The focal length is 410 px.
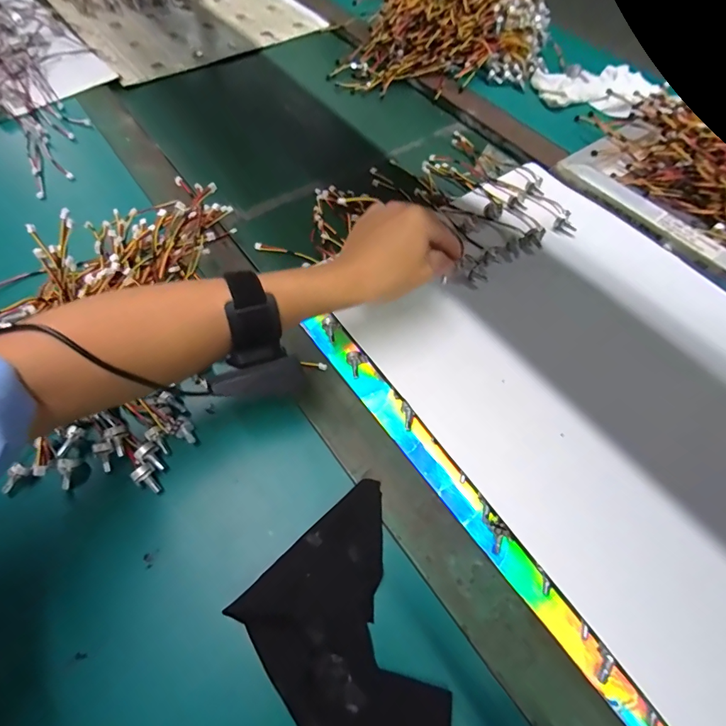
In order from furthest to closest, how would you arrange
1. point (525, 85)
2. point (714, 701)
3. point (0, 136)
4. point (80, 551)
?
1. point (525, 85)
2. point (0, 136)
3. point (80, 551)
4. point (714, 701)

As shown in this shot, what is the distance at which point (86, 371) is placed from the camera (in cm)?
25.2

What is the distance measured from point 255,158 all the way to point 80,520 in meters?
0.55

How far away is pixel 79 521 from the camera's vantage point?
13.72 inches

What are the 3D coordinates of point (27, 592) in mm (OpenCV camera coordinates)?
(-267, 183, 327)

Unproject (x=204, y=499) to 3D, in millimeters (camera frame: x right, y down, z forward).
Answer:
(-158, 136, 408)

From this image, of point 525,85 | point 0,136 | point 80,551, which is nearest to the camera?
point 80,551

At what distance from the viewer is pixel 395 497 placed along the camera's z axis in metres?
0.34

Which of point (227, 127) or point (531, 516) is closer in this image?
point (531, 516)

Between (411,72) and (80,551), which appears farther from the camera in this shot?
(411,72)

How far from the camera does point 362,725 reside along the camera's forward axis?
26.1 centimetres

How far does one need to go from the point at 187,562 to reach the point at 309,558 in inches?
6.35

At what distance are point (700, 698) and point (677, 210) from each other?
19.77 inches

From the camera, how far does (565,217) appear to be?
0.47m

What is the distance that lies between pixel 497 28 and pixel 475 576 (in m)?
0.77

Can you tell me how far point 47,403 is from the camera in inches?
9.98

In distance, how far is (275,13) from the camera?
782 mm

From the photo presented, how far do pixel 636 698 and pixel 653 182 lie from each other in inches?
21.77

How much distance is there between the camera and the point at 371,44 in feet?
2.22

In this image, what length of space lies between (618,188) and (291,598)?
0.57 metres

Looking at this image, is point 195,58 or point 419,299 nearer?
point 419,299

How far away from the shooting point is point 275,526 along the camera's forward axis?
1.393 feet

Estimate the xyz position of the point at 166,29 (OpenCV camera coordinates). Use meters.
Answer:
(-0.354, -0.600, 0.740)
